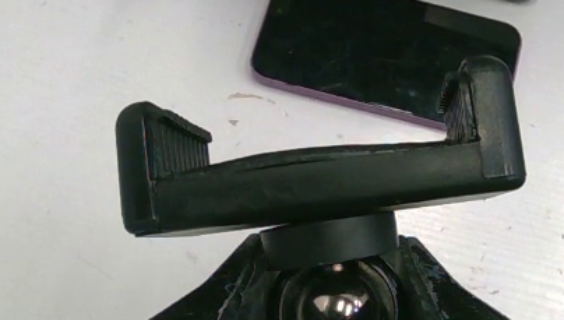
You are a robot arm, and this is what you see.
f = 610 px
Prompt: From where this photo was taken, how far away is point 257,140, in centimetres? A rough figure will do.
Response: Point 257,140 sits about 34 cm away.

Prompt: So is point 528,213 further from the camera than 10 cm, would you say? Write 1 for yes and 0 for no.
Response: 1

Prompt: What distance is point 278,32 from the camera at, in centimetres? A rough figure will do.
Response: Maybe 35 cm.

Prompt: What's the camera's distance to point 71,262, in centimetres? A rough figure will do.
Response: Around 33 cm.

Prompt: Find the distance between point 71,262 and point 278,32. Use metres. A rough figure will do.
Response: ~0.17 m

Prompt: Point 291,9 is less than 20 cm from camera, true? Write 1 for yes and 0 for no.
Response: 0

